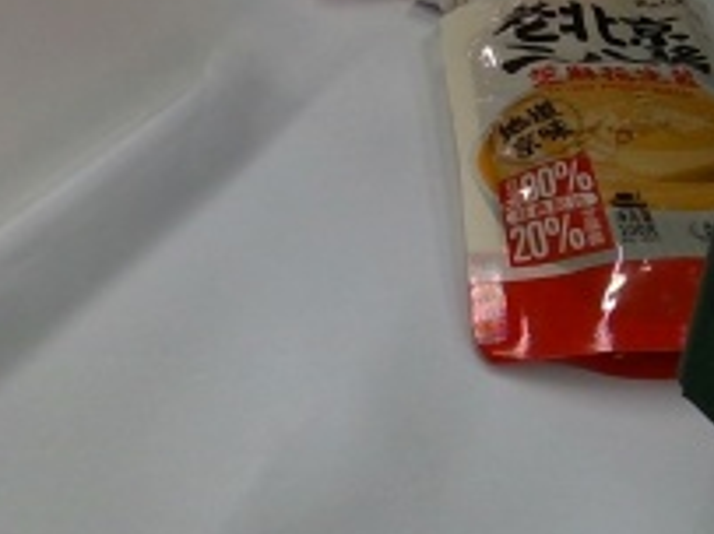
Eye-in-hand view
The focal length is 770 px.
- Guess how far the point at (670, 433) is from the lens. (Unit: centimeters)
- Roughly 17.4 cm from the viewpoint.
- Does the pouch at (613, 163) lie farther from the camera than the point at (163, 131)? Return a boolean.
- False
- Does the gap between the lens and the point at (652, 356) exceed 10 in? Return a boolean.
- False
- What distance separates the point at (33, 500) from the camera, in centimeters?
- Its depth is about 15.3 cm.
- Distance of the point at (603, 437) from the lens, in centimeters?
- 17.2 cm from the camera.
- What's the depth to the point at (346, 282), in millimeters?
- It's about 195 mm away.
